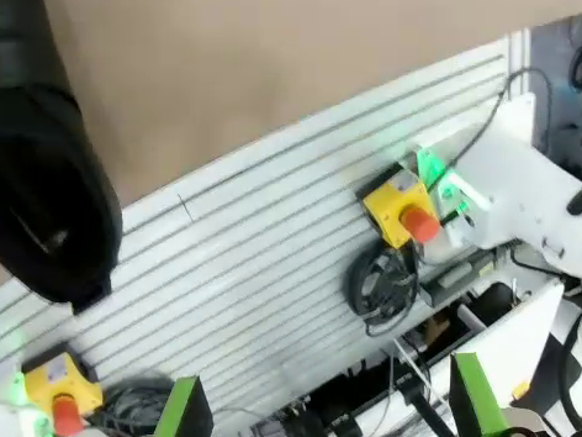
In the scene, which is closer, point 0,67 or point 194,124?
point 0,67

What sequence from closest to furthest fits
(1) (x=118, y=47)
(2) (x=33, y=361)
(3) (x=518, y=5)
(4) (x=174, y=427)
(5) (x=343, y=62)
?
(4) (x=174, y=427) < (1) (x=118, y=47) < (5) (x=343, y=62) < (3) (x=518, y=5) < (2) (x=33, y=361)

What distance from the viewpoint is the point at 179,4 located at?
237mm

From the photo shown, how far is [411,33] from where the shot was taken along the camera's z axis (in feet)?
1.041

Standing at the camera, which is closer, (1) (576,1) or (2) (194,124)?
(2) (194,124)

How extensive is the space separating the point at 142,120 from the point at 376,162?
14.30 inches

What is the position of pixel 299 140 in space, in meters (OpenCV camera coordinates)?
(0.008, -0.087, 0.496)

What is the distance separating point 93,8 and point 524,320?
968 millimetres

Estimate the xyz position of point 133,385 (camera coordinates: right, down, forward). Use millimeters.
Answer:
(-227, 233, 582)

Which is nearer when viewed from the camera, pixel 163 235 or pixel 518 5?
pixel 518 5

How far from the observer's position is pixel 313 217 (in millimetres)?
572

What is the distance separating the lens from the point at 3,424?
1.489ft

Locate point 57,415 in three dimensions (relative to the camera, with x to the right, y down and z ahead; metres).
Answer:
(-0.276, 0.220, 0.436)

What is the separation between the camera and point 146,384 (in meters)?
0.588

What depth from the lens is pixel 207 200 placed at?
48.9cm

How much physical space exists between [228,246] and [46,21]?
15.29 inches

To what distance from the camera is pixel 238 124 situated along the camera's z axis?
0.985ft

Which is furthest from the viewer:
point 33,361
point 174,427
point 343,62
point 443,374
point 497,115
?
point 443,374

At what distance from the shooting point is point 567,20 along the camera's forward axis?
1615 mm

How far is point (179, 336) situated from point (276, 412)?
33.5 cm

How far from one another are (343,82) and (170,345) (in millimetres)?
432

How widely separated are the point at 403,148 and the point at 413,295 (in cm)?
26.6

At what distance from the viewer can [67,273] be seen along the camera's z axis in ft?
0.657
